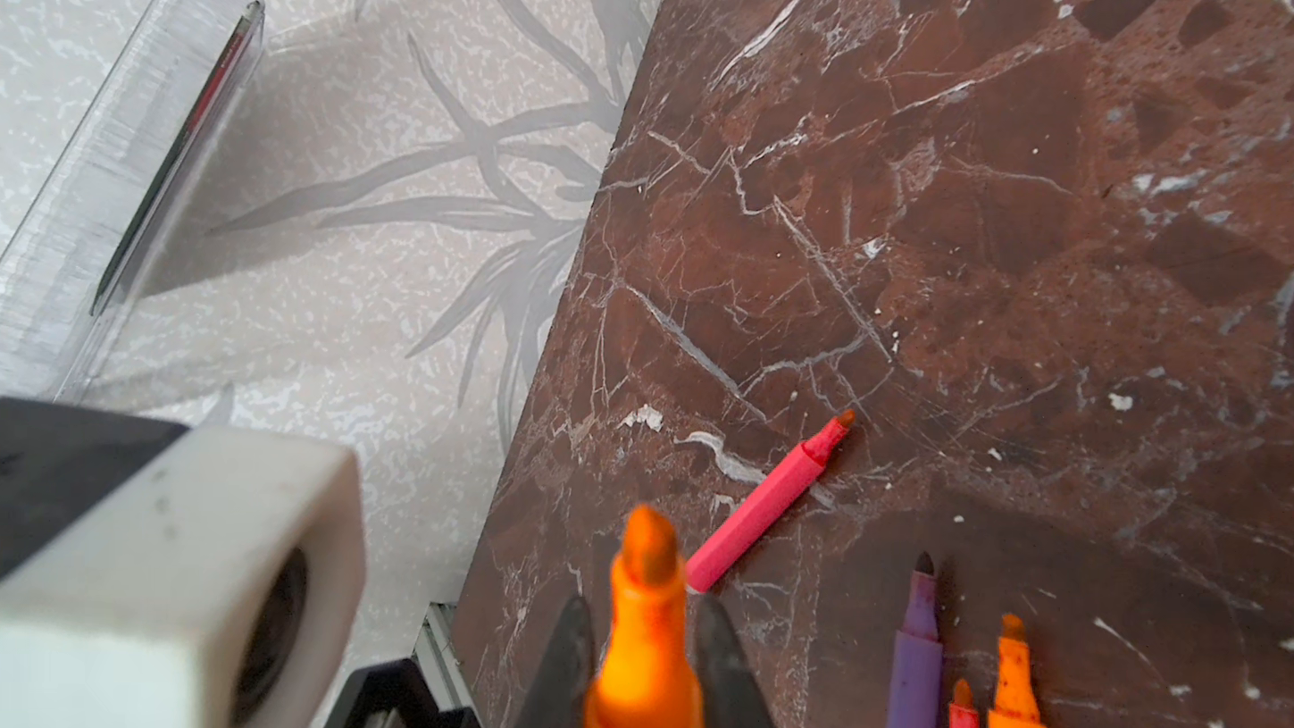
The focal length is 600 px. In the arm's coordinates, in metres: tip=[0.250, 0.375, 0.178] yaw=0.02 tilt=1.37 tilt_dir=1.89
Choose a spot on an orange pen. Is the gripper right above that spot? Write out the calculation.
Orange pen: pixel (641, 701)
Spot straight below the gripper: (627, 625)
Gap right in the picture ≈ 0.021 m
Gap up in the picture ≈ -0.013 m
Picture right, in the arm's axes = (cos(yaw), sin(yaw)) = (cos(0.02), sin(0.02)) = (1.000, 0.020)
Picture up, in the arm's axes = (-sin(yaw), cos(yaw)) = (-0.020, 1.000)
Move = gap right * picture right + gap up * picture up = 0.021 * (1.000, 0.020) + (-0.013) * (-0.020, 1.000) = (0.021, -0.013) m
Target = tip + move = (0.250, 0.375) + (0.021, -0.013) = (0.271, 0.362) m
Length of the move = sqrt(0.021^2 + (-0.013)^2) = 0.025 m
Lined up (within 0.02 m)? 0.025 >= 0.02, so no
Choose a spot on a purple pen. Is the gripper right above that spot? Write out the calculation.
Purple pen: pixel (915, 679)
Spot straight below the gripper: (627, 625)
Gap right in the picture ≈ -0.052 m (as if seen from straight overhead; perspective puts the point's pixel right of the landing spot)
Gap up in the picture ≈ 0.018 m (as if seen from straight overhead; perspective puts the point's pixel below the landing spot)
Picture right, in the arm's axes = (cos(yaw), sin(yaw)) = (cos(0.02), sin(0.02)) = (1.000, 0.020)
Picture up, in the arm's axes = (-sin(yaw), cos(yaw)) = (-0.020, 1.000)
Move = gap right * picture right + gap up * picture up = -0.052 * (1.000, 0.020) + 0.018 * (-0.020, 1.000) = (-0.052, 0.017) m
Target = tip + move = (0.250, 0.375) + (-0.052, 0.017) = (0.198, 0.392) m
Length of the move = sqrt((-0.052)^2 + 0.017^2) = 0.055 m
Lined up (within 0.02 m)? 0.055 >= 0.02, so no
